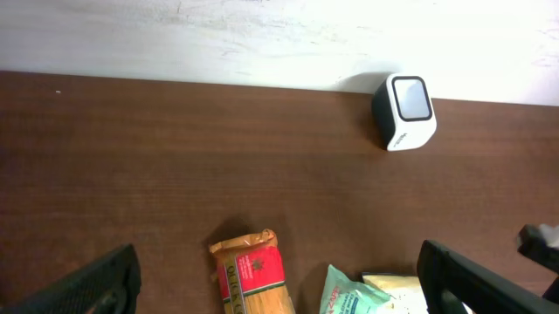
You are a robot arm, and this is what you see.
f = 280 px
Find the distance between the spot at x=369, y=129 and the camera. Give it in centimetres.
55.7 centimeters
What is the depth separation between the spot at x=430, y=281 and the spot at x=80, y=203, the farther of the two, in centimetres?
30.2 centimeters
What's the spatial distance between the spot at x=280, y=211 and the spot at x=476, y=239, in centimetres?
34.1 centimeters
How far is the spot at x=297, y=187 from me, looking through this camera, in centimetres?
46.3 centimeters
